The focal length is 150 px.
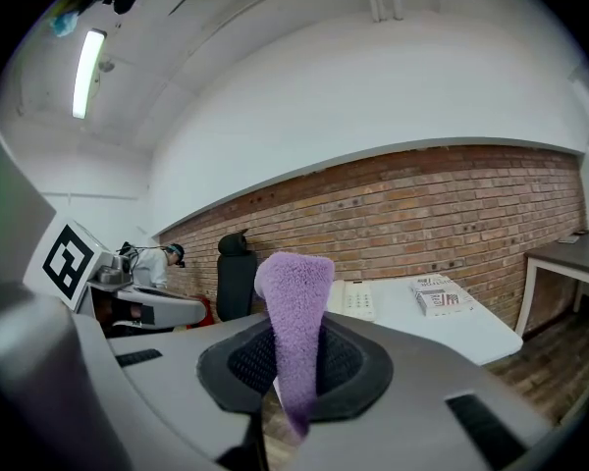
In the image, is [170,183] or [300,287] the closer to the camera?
[300,287]

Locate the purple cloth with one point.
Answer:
(294,310)

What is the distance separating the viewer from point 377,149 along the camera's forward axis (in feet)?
2.05

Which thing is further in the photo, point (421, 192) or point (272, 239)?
point (272, 239)

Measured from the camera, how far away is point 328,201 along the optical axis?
0.86 meters

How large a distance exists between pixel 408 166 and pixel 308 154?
22.18 inches

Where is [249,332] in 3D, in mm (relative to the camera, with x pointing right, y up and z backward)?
(-24, -52, -70)

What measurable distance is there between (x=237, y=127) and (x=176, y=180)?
1084mm

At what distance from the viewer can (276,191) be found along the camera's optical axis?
101.5 cm

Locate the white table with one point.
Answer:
(444, 331)

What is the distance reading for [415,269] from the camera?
2.149 feet

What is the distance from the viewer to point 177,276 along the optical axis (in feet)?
5.92

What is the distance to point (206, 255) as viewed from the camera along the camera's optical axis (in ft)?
4.63

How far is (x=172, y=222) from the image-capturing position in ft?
4.96

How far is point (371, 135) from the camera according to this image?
61.0 cm

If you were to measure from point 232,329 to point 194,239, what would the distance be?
1.81 meters

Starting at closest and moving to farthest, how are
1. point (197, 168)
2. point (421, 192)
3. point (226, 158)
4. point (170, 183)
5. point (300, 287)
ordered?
1. point (300, 287)
2. point (421, 192)
3. point (226, 158)
4. point (197, 168)
5. point (170, 183)

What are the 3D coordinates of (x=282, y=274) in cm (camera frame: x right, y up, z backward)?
(-0.7, -2.2, -8.2)

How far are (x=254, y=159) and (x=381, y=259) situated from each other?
0.99m
